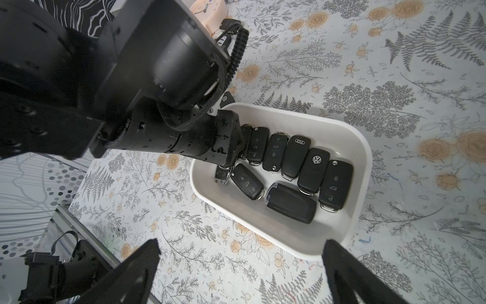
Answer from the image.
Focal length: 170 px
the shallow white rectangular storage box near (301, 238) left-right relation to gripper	right
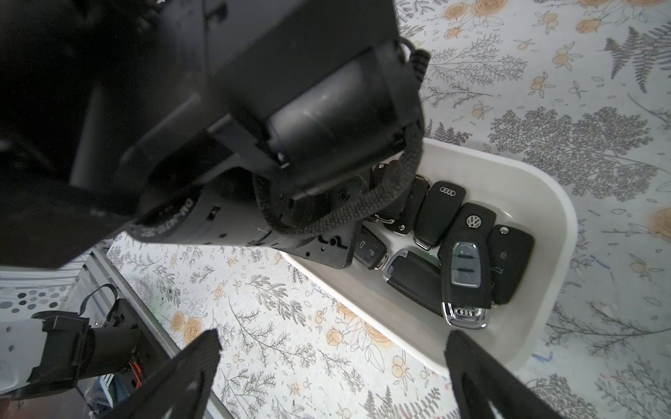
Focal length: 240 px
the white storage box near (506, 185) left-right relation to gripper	right
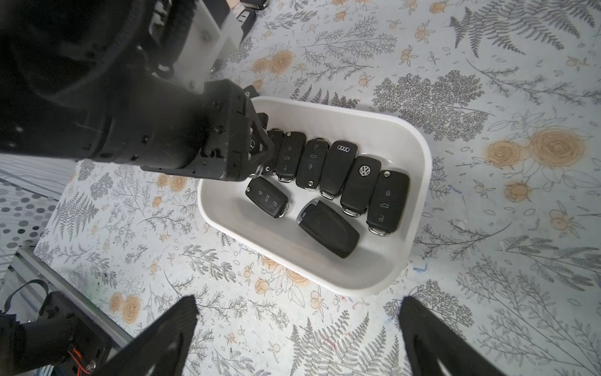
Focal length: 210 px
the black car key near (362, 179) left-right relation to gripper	right
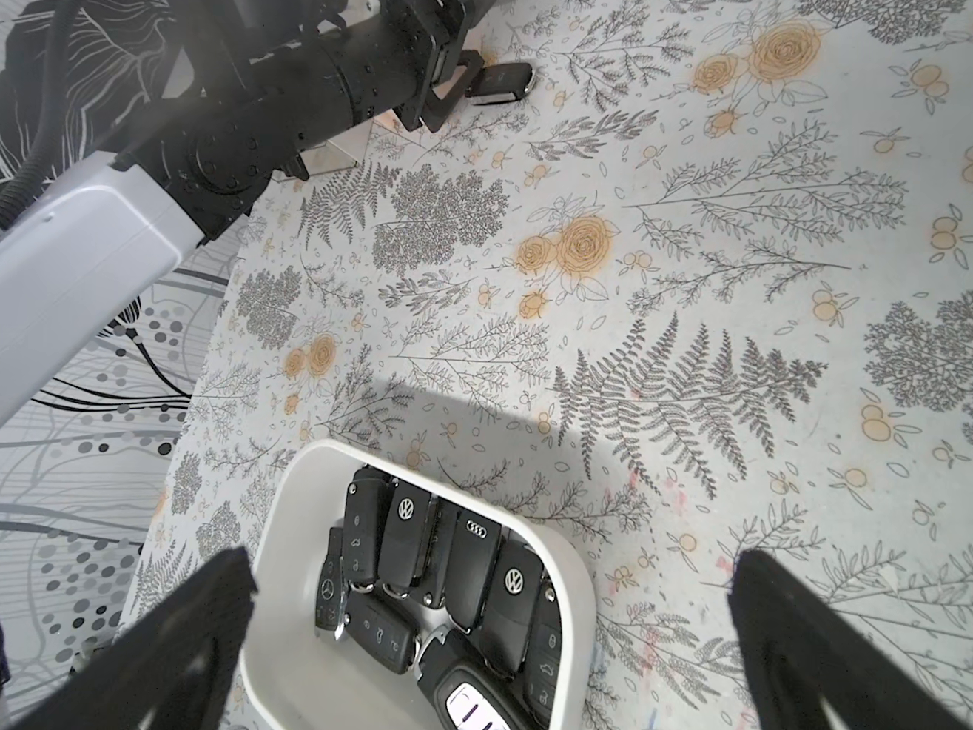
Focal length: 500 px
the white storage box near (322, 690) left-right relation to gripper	left
